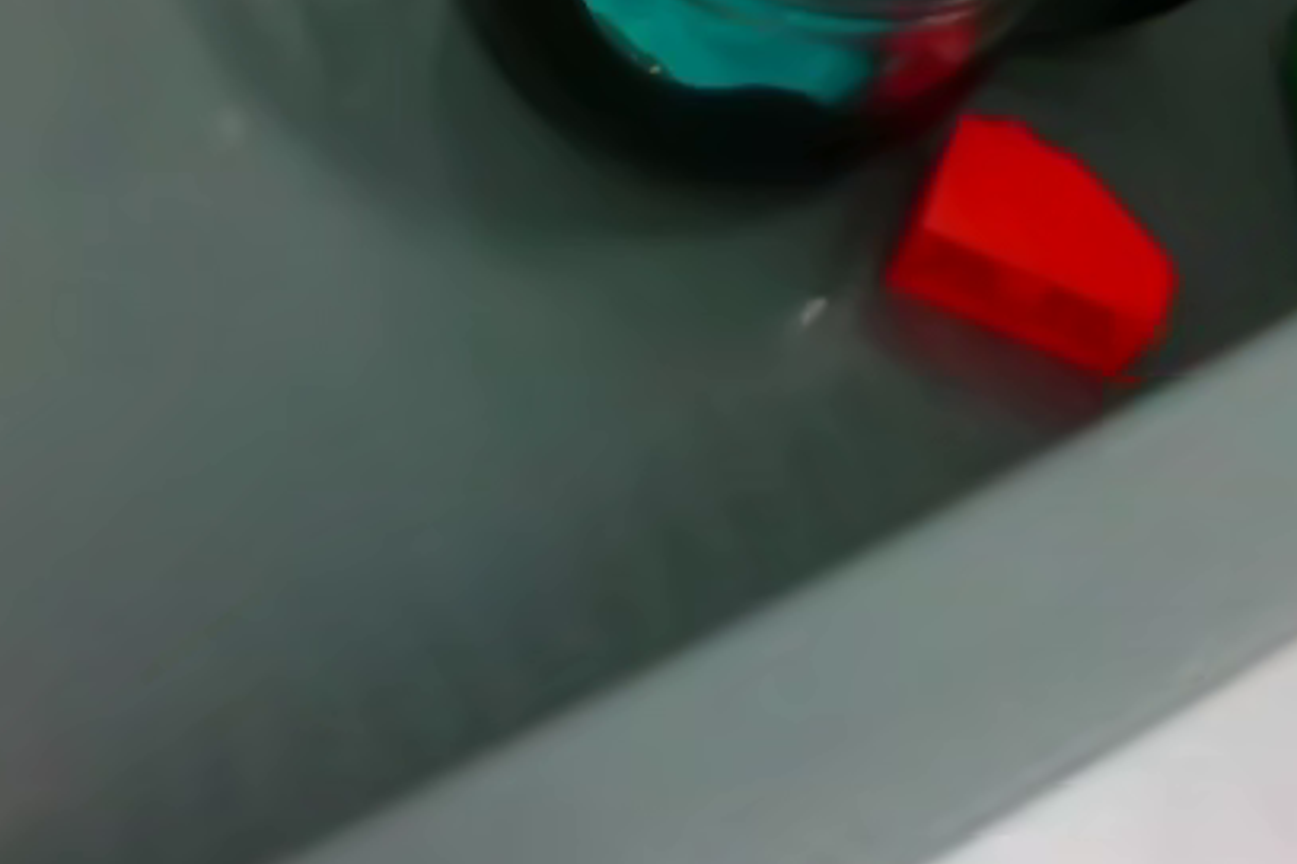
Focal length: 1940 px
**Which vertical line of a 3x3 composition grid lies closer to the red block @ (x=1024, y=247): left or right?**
right

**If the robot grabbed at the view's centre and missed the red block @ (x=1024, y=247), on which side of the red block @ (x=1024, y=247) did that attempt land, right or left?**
left

